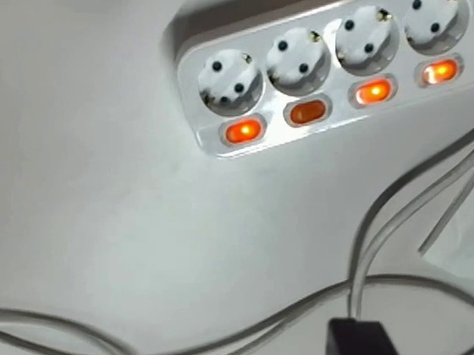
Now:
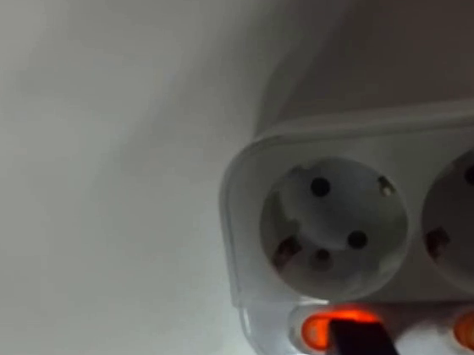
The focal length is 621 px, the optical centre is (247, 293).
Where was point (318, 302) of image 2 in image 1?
[230, 120]
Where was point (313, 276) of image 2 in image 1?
[224, 108]
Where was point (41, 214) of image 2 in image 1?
[65, 117]
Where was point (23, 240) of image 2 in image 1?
[57, 135]
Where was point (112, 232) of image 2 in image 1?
[107, 117]
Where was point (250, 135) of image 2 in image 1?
[171, 48]
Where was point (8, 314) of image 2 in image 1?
[55, 181]
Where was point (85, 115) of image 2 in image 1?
[81, 55]
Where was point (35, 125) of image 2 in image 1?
[54, 67]
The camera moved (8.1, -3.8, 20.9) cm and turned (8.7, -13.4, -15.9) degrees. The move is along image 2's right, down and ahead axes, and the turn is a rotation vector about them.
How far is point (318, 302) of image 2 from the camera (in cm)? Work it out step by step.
In image 1: (230, 120)
Lens distortion: small
Without the rotation = (230, 120) rotated by (-8.7, 13.4, 15.9) degrees = (409, 236)
Shift in x = 409 - 318 = 91 px
Pixels from centre = 409 - 247 = 162 px
Depth = (focal length × move right - pixels from centre × move ahead) / shift = (621 × 8.1 - 162 × 20.9) / 91 = (5030.1 - 3385.8) / 91 = 1644.3 / 91 = 18.1 cm
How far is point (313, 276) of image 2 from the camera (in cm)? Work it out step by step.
In image 1: (224, 108)
Lens distortion: small
Without the rotation = (224, 108) rotated by (-8.7, 13.4, 15.9) degrees = (407, 223)
Shift in x = 407 - 313 = 94 px
Pixels from centre = 407 - 247 = 160 px
Depth = (focal length × move right - pixels from centre × move ahead) / shift = (621 × 8.1 - 160 × 20.9) / 94 = (5030.1 - 3344) / 94 = 1686.1 / 94 = 17.9 cm
